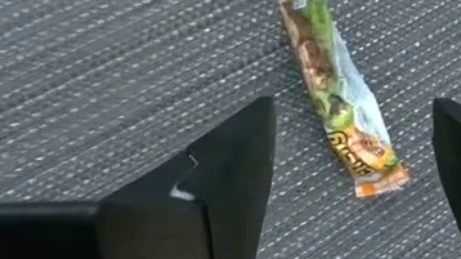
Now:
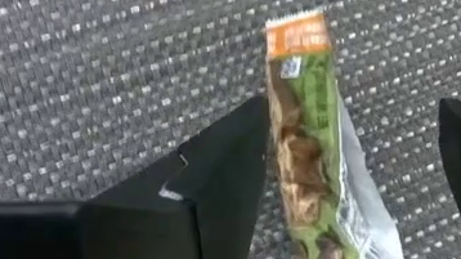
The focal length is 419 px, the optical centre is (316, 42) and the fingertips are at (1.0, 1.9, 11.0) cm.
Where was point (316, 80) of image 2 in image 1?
[317, 7]
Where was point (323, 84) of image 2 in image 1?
[322, 8]
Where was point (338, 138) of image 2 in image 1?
[333, 42]
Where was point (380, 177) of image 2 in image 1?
[359, 68]
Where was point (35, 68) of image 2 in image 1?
[135, 25]
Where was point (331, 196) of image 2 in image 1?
[333, 75]
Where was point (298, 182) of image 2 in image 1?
[314, 67]
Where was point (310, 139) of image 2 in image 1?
[318, 42]
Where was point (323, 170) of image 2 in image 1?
[327, 60]
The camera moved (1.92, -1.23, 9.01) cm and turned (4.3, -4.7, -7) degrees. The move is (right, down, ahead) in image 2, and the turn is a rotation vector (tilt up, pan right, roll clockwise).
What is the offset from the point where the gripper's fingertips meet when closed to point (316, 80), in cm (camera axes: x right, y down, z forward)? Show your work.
In image 1: (317, 7)
Lens distortion: small
Corrected for the turn = (317, 7) rotated by (-4.3, 4.7, 7) degrees = (354, 41)
Shift in y = 41 - 80 = -39 px
Pixels from centre = 41 - 42 = -1 px
Depth = (focal length * move down - pixels from centre * move ahead) / shift = (419 * (-1.23) - (-1) * 9.01) / (-39) = (-515.37 - (-9.01)) / (-39) = -506.36 / (-39) = 13.0 cm
Right of the camera = (x - centre x) * depth / focal length = (316 - 316) * 13.0 / 419 = 0.0 cm
Down from the camera = (y - centre y) * depth / focal length = (80 - 42) * 13.0 / 419 = 1.2 cm
From the fingertips = (right, down, depth) - fingertips = (0.0, 1.2, 13.0) - (1.0, 1.9, 11.0) = (-1.0, -0.7, 2.0) cm
Would the fingertips close on that exact spot? no
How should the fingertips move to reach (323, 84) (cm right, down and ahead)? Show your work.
In image 1: (322, 8)
Lens distortion: small
Corrected for the turn = (322, 8) rotated by (-4.3, 4.7, 7) degrees = (359, 42)
Shift in y = 42 - 84 = -42 px
Pixels from centre = 42 - 42 = 0 px
Depth = (focal length * move down - pixels from centre * move ahead) / shift = (419 * (-1.23) - 0 * 9.01) / (-42) = (-515.37 - 0) / (-42) = -515.37 / (-42) = 12.3 cm
Right of the camera = (x - centre x) * depth / focal length = (323 - 316) * 12.3 / 419 = 0.2 cm
Down from the camera = (y - centre y) * depth / focal length = (84 - 42) * 12.3 / 419 = 1.2 cm
From the fingertips = (right, down, depth) - fingertips = (0.2, 1.2, 12.3) - (1.0, 1.9, 11.0) = (-0.8, -0.7, 1.3) cm
Would the fingertips close on that exact spot? maybe
